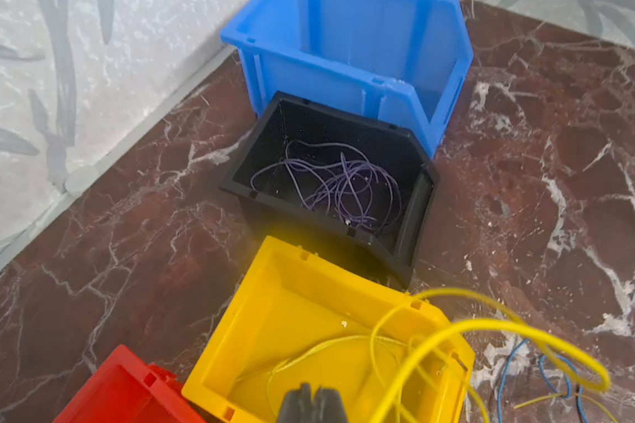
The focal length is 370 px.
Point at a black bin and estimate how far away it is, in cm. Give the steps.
Position in the image: (409, 223)
Endpoints: (248, 136), (423, 219)
Size in the image = sqrt((423 - 248)**2 + (219 - 136)**2) = 194 px
Real size ~ 18.2 cm
Distance = focal length * real size / size in the image = 370 * 18.2 / 194 = 34.7 cm
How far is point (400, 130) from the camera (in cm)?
35.0
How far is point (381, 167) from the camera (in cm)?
39.0
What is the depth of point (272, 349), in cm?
32.7
